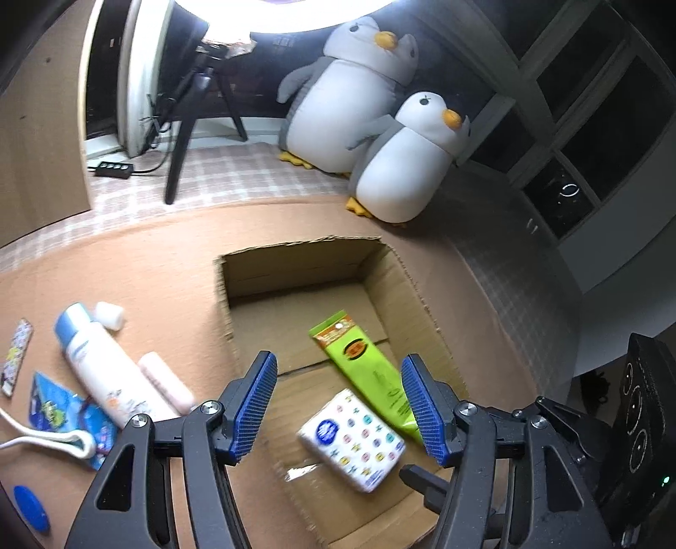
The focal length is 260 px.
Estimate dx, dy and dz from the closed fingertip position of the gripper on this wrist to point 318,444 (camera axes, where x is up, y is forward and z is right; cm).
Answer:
(-9.1, 4.6, -1.5)

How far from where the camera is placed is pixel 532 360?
41.1 centimetres

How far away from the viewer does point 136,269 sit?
213 mm

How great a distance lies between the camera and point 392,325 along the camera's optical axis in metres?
0.282

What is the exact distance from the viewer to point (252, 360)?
216 millimetres

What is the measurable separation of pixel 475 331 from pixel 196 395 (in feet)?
1.275

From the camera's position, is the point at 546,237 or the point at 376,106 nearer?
the point at 376,106

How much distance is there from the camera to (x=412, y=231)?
434mm

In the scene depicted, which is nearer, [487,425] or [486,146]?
[487,425]

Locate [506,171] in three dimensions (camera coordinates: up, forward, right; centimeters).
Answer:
(70.6, 124.9, 104.1)

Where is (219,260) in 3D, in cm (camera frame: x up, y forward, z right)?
(1.9, 18.4, -9.1)

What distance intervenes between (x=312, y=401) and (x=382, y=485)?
116 millimetres

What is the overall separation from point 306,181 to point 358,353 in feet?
0.937

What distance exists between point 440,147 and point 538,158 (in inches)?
59.43

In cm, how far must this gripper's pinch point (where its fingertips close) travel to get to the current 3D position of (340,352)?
12.1

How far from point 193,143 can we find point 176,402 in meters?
0.398

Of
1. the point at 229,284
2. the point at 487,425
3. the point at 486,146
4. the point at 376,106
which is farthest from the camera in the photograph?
the point at 486,146

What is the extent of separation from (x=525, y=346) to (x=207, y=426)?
56.3cm

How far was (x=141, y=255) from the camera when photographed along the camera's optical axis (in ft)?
0.729

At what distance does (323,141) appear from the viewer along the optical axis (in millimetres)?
370

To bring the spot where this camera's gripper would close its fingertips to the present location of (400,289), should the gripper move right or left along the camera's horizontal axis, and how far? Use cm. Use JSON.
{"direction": "right", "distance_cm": 6.6}

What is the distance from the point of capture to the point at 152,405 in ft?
0.488

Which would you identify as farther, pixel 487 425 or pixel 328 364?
pixel 328 364

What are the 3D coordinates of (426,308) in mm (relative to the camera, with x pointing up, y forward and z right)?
(-24, 250, 89)

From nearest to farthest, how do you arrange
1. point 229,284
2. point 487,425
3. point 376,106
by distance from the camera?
point 487,425
point 229,284
point 376,106

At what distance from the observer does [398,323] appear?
0.276 m

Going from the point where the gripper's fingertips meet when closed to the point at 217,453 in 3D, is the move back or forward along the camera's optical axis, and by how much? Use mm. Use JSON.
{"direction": "back", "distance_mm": 73}
